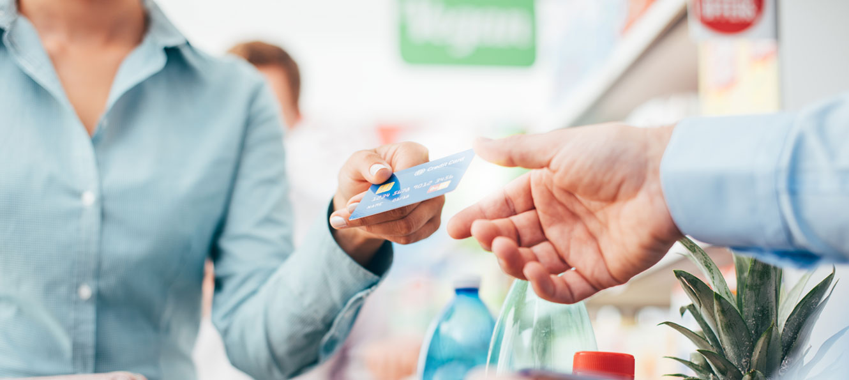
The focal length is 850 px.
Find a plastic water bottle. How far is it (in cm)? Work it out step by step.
Pixel: (537, 333)
Edge pixels: (491, 341), (592, 326)
Span in pixels = sqrt((592 - 491)^2 + (341 - 326)^2) = 102 px
Real span ≈ 8.1 cm
Distance = focal length * real span / span in pixels = 850 * 8.1 / 102 = 67.5 cm
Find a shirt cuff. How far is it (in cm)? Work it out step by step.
Pixel: (728, 180)
Edge pixels: (708, 117), (751, 246)
Span in pixels = sqrt((751 - 708)^2 + (246 - 117)^2) = 136 px
Real span ≈ 8.6 cm
Distance = focal length * real span / span in pixels = 850 * 8.6 / 136 = 53.8 cm
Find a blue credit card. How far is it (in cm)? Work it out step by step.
Pixel: (414, 184)
Edge pixels: (348, 220), (473, 156)
Span in pixels = sqrt((473 - 348)^2 + (220 - 156)^2) = 140 px
Real span ≈ 9.8 cm
Distance = focal length * real span / span in pixels = 850 * 9.8 / 140 = 59.5 cm
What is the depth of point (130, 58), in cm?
86.8
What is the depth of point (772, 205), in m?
0.521
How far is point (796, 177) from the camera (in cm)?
51.4
